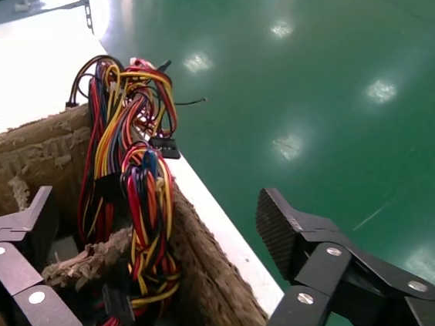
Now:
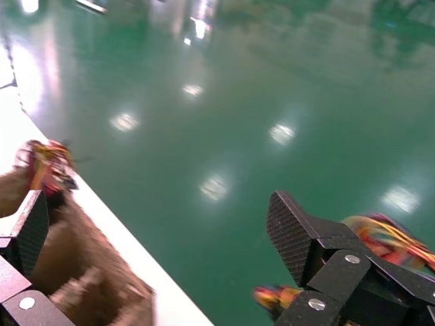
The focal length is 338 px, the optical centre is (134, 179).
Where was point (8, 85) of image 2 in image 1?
[77, 3]
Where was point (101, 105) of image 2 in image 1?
[179, 37]
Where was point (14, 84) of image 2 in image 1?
[84, 2]
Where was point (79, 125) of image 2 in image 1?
[152, 59]
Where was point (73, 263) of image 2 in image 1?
hidden
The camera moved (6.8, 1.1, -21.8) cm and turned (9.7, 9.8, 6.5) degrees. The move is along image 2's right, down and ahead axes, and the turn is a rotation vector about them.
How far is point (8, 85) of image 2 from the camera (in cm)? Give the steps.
In image 1: (77, 3)
Lens distortion: small
Without the rotation = (77, 3) rotated by (-9.7, -9.8, -6.5) degrees = (5, 74)
Parallax in y = 74 - 85 = -11 px
Pixels from centre = 74 - 179 = -105 px
Depth = (focal length * move down - pixels from centre * move ahead) / parallax = (338 * 1.1 - (-105) * (-21.8)) / (-11) = (371.8 - 2289) / (-11) = -1917.2 / (-11) = 174.3 cm
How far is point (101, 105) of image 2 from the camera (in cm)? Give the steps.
In image 1: (179, 37)
Lens distortion: small
Without the rotation = (179, 37) rotated by (-9.7, -9.8, -6.5) degrees = (108, 100)
Parallax in x = 108 - 101 = 7 px, too small to triangulate
Depth by eye ≈ 232.0 cm
